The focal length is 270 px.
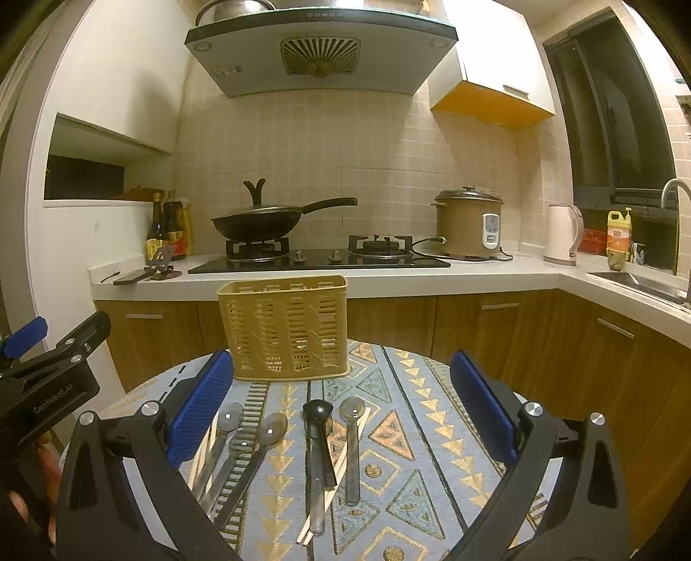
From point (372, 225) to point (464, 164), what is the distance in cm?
56.2

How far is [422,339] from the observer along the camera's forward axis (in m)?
0.656

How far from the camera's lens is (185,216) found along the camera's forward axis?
1008 mm

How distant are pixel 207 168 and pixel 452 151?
1.164 metres

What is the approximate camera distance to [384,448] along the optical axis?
0.250 metres

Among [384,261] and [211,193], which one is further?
[211,193]

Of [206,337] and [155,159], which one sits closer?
[206,337]

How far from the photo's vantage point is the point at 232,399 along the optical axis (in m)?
0.332

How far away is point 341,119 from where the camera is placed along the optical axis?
103.8cm

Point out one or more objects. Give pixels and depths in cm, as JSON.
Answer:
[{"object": "rice cooker", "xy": [469, 225], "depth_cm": 83.8}, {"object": "kettle", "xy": [562, 233], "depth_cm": 77.2}, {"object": "kitchen counter", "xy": [432, 276], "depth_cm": 60.0}, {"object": "black ladle", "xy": [318, 414], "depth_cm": 29.4}, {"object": "patterned blue cloth", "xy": [415, 432], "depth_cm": 27.0}, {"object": "yellow slotted utensil holder", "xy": [285, 328], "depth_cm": 36.1}]

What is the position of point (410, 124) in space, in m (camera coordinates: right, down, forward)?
(0.310, -0.732, 1.062)

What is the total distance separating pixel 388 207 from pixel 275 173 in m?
0.521

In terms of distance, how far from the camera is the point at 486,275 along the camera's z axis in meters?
0.610

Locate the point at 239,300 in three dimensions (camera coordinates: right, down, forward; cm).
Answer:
(-14.2, 2.7, 34.5)

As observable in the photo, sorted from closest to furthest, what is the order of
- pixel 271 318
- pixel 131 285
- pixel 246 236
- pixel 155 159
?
pixel 271 318, pixel 131 285, pixel 246 236, pixel 155 159

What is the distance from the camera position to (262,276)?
0.602 metres

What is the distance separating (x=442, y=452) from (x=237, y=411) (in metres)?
0.262

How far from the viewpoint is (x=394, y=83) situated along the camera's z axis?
94.3 centimetres
